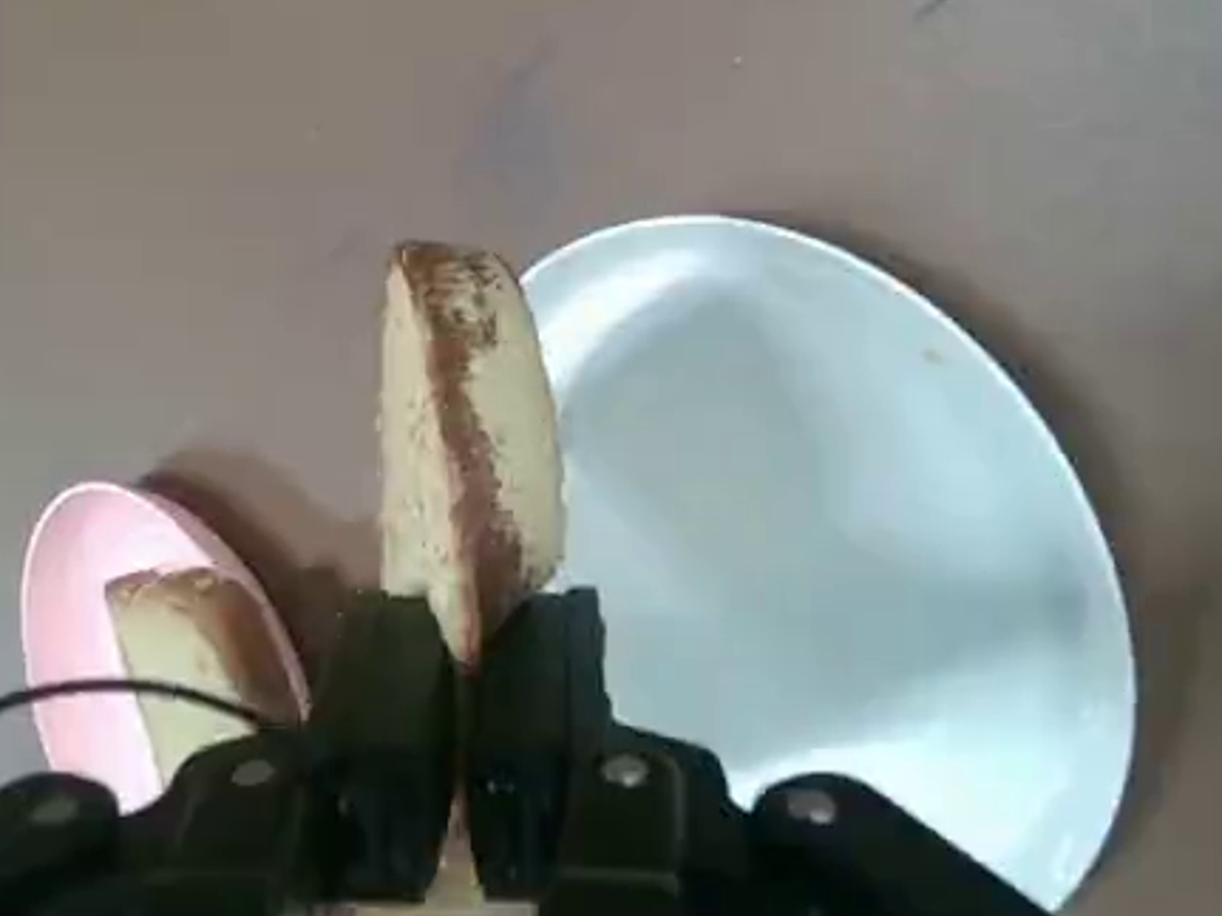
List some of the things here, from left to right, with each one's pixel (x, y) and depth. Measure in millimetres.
pink bowl: [94, 534]; 458 mm
white plate: [817, 526]; 255 mm

